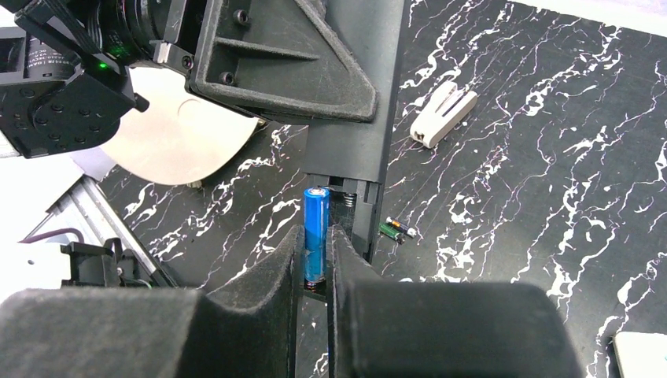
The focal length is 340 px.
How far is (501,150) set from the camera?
18.06 inches

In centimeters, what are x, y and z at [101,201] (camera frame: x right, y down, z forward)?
(-43.1, 1.8, 62.5)

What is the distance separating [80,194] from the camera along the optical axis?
64.8cm

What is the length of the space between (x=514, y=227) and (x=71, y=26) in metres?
0.450

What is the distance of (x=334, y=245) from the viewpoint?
0.379 ft

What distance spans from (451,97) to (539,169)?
0.153 m

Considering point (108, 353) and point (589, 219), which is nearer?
point (108, 353)

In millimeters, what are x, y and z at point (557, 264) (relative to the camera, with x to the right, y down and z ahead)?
(252, 81, 381)

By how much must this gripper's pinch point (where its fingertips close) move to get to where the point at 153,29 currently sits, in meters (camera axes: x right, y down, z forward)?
(-0.091, -0.107, 0.036)

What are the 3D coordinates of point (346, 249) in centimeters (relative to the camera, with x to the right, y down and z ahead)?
(0.4, 1.8, 11.1)

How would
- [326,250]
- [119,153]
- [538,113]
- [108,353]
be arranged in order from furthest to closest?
[538,113]
[119,153]
[326,250]
[108,353]

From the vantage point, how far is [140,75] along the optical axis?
38.7cm

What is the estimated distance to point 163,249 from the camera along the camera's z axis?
0.536 m

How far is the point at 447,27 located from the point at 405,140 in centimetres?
24.0

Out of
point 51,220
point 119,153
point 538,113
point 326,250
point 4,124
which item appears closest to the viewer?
point 326,250

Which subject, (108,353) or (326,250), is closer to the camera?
(108,353)

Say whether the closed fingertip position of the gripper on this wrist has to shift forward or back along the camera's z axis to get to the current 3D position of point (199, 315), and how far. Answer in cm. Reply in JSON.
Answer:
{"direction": "back", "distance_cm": 11.0}

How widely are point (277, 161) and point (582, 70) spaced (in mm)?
468

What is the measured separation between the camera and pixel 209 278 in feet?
1.612

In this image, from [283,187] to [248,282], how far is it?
0.447 m

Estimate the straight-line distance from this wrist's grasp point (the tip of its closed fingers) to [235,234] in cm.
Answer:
39.2

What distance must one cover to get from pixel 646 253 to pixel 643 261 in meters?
0.010

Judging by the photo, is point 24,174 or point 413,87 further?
point 24,174

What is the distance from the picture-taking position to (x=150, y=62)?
0.701ft

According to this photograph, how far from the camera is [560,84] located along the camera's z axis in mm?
480

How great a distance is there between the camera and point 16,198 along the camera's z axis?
1.944 ft

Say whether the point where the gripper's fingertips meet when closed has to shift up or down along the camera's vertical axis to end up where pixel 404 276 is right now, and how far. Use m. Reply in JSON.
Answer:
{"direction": "down", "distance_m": 0.086}
